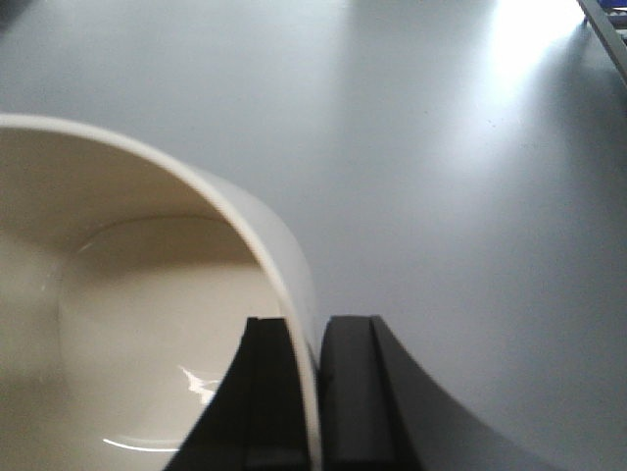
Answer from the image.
Quick one: depth of the white bin at (147,294), in meters? Digits only.
0.16
Quick one: the point at (602,423) nearer the lens than the point at (256,71)? (yes/no)
yes
what depth is the point at (14,361) at
Measure in meters. Digits only.
0.15
Quick one: depth of the point at (177,50), in meters? Digits only.
1.97
